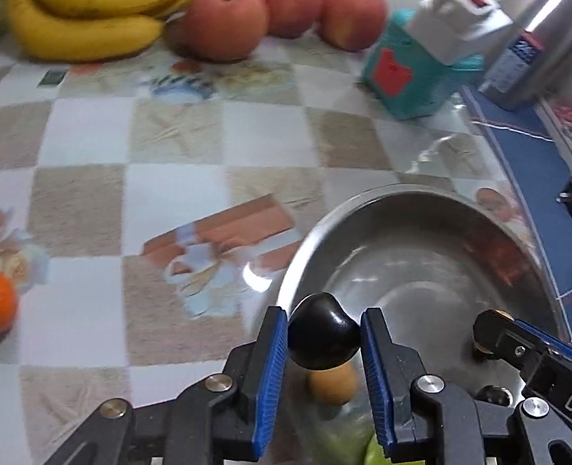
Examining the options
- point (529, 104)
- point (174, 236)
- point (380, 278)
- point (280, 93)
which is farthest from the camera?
point (529, 104)

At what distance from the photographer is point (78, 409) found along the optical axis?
0.142 meters

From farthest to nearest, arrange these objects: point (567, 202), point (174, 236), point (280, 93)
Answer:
point (567, 202)
point (280, 93)
point (174, 236)

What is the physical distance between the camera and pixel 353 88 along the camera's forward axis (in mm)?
309

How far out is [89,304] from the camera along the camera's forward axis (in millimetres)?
167

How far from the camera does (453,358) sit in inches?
8.34

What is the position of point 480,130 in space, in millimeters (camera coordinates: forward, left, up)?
(348, -221, 118)

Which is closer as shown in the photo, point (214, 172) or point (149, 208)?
point (149, 208)

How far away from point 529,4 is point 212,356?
1.661ft

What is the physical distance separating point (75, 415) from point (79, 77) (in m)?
0.238

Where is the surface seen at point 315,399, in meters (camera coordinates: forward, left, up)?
(0.172, -0.014, -0.089)

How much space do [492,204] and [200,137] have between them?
26.4 centimetres

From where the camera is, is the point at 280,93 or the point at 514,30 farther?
the point at 514,30

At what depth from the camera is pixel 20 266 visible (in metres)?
0.162

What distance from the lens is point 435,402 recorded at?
70 millimetres

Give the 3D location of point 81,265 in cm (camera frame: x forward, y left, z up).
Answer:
(17.4, 11.6, -1.9)

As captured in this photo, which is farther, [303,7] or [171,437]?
[303,7]

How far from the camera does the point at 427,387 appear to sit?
7.5cm

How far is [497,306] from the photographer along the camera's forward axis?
0.240 meters

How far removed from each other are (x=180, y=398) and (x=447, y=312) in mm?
208

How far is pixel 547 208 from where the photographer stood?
32.6 centimetres

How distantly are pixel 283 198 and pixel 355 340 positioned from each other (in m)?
0.127

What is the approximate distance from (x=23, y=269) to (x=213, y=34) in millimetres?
215
